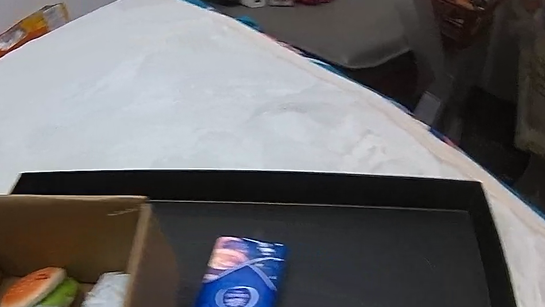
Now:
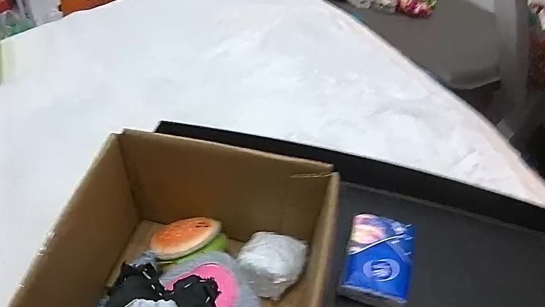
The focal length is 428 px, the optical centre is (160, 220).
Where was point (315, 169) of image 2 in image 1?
[129, 204]
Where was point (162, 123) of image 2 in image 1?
[22, 176]
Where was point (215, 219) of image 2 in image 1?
[58, 268]
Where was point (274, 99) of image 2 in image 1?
[148, 125]
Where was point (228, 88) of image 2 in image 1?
[103, 123]
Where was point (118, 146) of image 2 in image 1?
out of view
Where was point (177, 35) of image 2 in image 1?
[62, 77]
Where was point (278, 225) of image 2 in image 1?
[122, 264]
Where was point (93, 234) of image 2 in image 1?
out of view
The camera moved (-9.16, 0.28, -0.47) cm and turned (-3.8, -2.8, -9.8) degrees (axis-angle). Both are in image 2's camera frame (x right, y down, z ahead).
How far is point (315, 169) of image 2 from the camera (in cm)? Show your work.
In image 1: (129, 204)
Lens distortion: too large to triangulate
Depth ≈ 23.3 cm
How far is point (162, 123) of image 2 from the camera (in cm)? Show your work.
In image 1: (22, 176)
Lens distortion: small
Without the rotation = (22, 176) rotated by (3.8, 2.8, 9.8) degrees = (55, 127)
Disparity in x = 55 - 162 = -107 px
Pixels from centre = 55 - 160 = -105 px
Depth = (focal length × move right - pixels from centre × move ahead) / disparity = (428 × (-9.16) - (-105) × (-0.47)) / (-107) = (-3920.48 - 49.35) / (-107) = -3969.83 / (-107) = 37.1 cm
